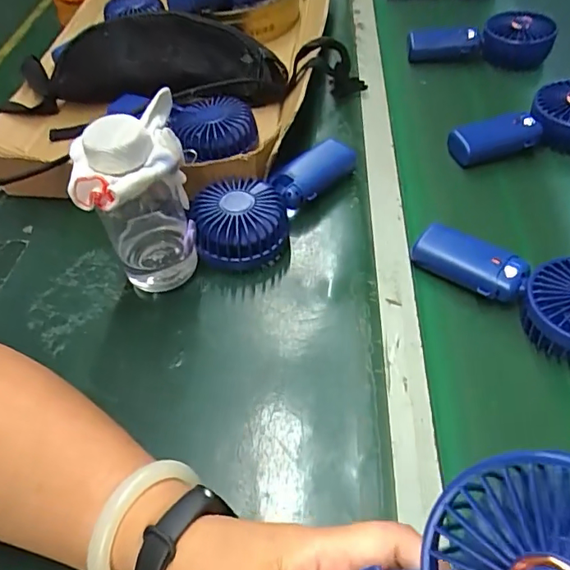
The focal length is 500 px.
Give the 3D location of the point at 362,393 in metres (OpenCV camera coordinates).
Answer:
(0.057, 0.080, 0.367)

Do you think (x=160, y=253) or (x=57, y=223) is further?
(x=57, y=223)

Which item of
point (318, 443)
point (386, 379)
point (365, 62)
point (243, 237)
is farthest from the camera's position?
point (365, 62)

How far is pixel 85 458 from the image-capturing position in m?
0.283

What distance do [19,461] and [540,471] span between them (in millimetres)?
260

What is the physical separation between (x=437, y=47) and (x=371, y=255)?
0.378m

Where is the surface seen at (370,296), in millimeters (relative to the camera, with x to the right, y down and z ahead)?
(73, 9, 423)

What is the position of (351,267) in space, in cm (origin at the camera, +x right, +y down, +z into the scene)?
(5.8, -1.6, 44.0)

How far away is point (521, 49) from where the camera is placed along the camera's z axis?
0.636 meters

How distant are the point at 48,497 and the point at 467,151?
48.6cm

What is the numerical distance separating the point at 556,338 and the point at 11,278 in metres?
0.467

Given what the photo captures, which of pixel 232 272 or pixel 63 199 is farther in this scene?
pixel 63 199

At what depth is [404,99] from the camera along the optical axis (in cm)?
66.0

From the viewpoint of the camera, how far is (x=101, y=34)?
564 mm

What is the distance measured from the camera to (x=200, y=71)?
574mm

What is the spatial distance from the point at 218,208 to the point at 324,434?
208 millimetres

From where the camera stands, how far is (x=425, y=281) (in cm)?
46.5

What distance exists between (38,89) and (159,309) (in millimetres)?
350

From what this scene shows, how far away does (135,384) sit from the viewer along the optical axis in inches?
15.38

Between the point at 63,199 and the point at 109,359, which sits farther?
the point at 63,199

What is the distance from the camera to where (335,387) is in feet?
1.223

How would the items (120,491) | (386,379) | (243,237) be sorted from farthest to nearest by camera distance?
(243,237), (386,379), (120,491)

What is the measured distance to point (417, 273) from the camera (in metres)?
0.462
